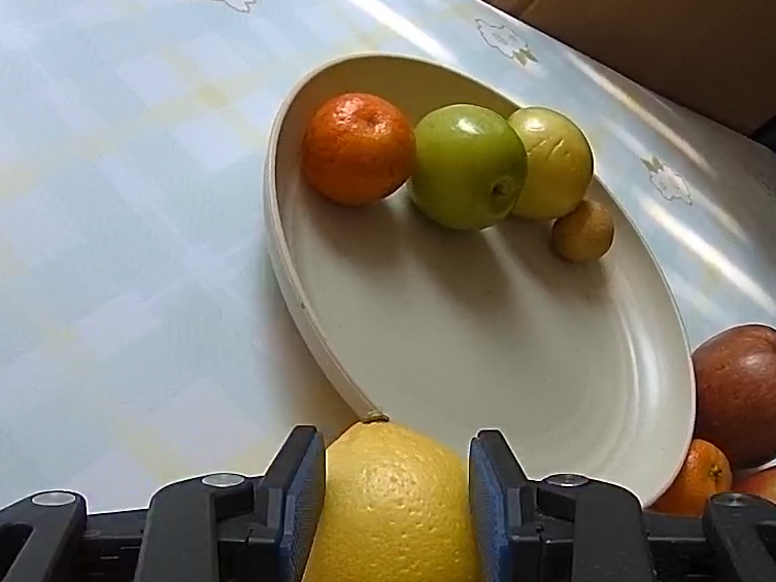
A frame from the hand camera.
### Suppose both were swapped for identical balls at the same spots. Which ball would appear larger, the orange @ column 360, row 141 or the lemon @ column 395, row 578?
the lemon

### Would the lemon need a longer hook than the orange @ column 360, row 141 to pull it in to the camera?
no

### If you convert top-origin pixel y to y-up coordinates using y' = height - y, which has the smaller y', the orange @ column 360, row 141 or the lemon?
the lemon

